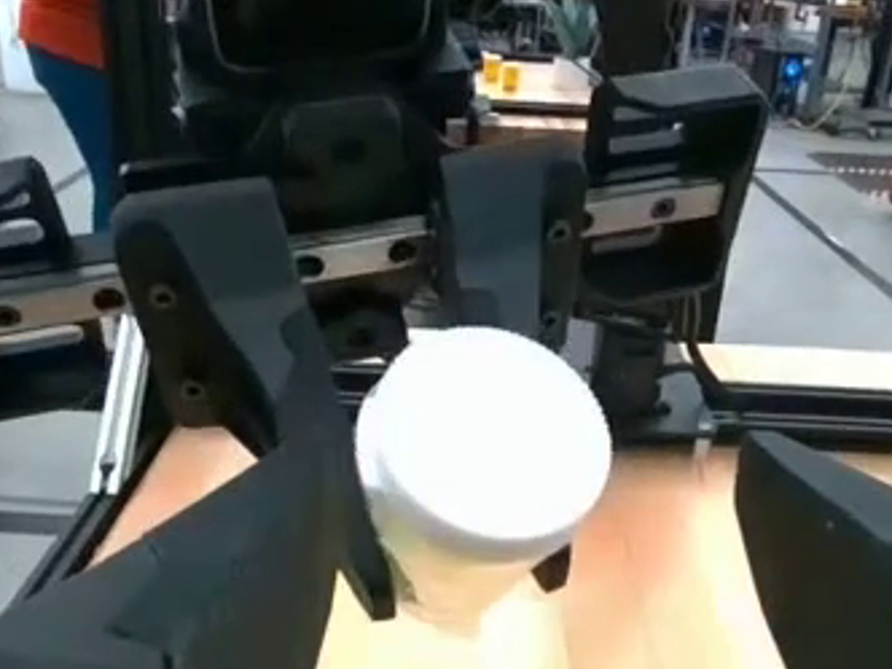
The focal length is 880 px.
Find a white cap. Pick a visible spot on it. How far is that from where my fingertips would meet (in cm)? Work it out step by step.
Where the fingertips would meet: at (544, 478), depth ≈ 10.9 cm
White cap: at (487, 452), depth ≈ 9.1 cm
Ahead = object depth - fingertip depth = 9.1 - 10.9 = -1.8 cm
Right of the fingertips ≈ -0.8 cm
Down from the fingertips ≈ -0.6 cm
Straight-line distance = sqrt(ahead^2 + right^2 + down^2) = sqrt((-1.8)^2 + (-0.8)^2 + (-0.6)^2) = 2.1 cm
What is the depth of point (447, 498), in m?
0.088
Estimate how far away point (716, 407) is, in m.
0.697
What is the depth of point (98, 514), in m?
0.566
